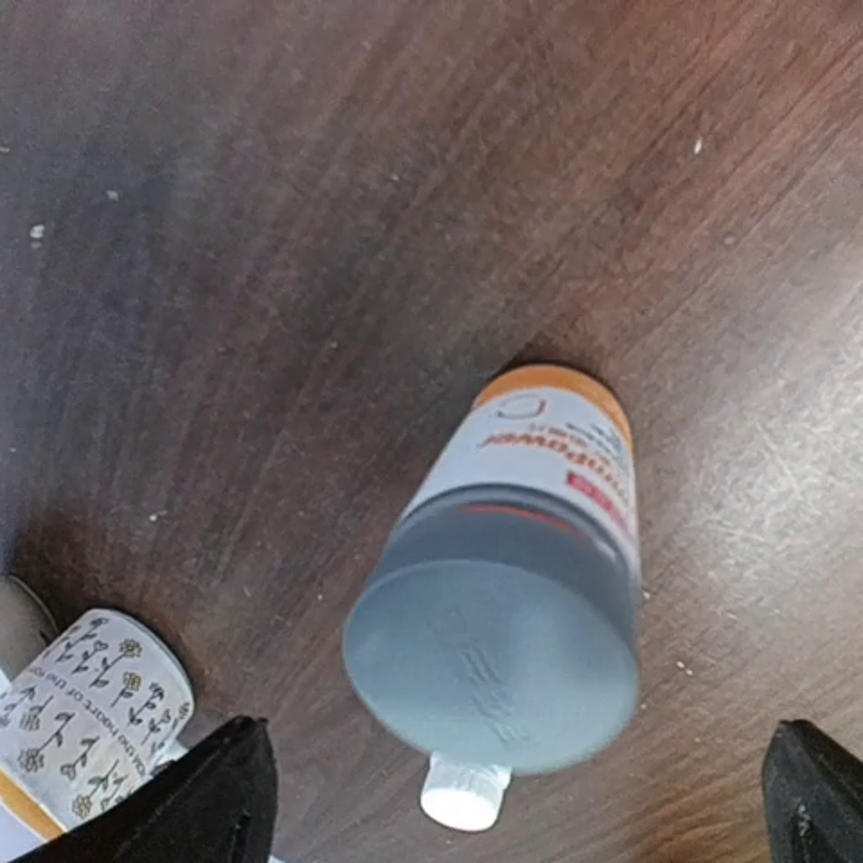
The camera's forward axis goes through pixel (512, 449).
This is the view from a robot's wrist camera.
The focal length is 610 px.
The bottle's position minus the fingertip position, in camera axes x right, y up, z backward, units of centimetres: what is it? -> -0.5, 2.3, 0.0
